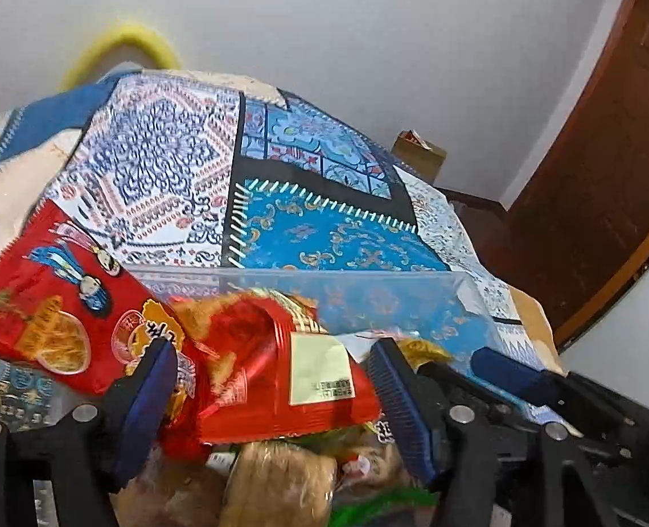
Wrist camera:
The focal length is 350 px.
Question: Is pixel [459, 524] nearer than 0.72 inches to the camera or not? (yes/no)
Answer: no

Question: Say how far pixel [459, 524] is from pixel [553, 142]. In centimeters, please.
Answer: 219.4 centimeters

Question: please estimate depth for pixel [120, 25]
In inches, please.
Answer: 30.6 inches

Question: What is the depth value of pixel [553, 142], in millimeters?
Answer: 1634 millimeters

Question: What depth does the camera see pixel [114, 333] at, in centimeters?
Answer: 11.8 centimeters

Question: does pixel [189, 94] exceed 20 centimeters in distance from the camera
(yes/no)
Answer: yes

